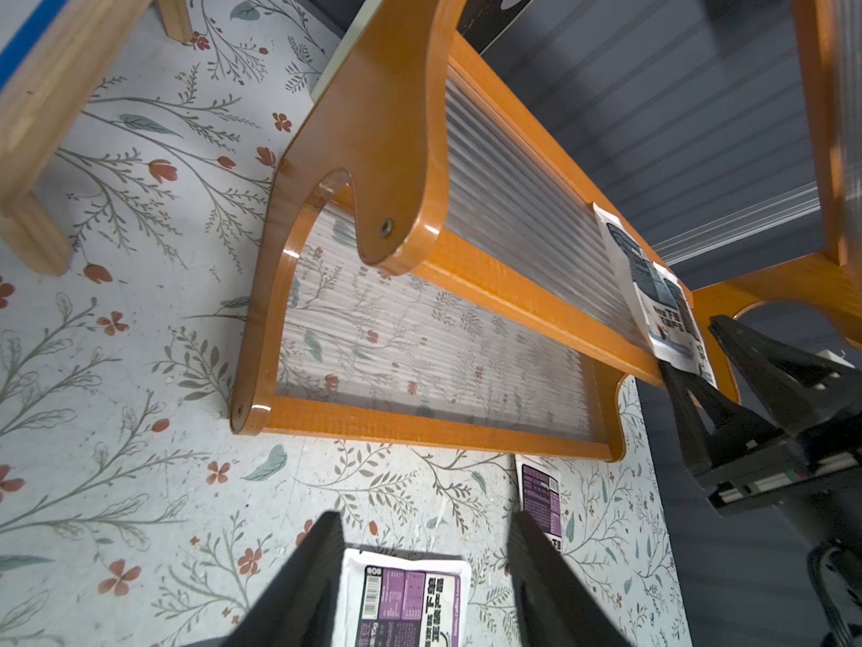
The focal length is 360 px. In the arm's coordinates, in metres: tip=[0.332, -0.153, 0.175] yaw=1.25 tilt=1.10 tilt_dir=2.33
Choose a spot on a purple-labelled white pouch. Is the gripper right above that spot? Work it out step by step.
Purple-labelled white pouch: pixel (410, 600)
Where the gripper would land: (224, 515)
Gap right in the picture ≈ 0.132 m
Gap up in the picture ≈ -0.052 m
Picture right, in the arm's axes = (cos(yaw), sin(yaw)) = (cos(1.25), sin(1.25)) = (0.315, 0.949)
Picture up, in the arm's axes = (-sin(yaw), cos(yaw)) = (-0.949, 0.315)
Move = gap right × picture right + gap up × picture up = 0.132 × (0.315, 0.949) + (-0.052) × (-0.949, 0.315) = (0.091, 0.109) m
New position = tip + move = (0.332, -0.153) + (0.091, 0.109) = (0.423, -0.044) m
Distance to move = √(0.091² + 0.109²) = 0.142 m
Lined up (within 0.02 m)? 0.142 ≥ 0.02, so no
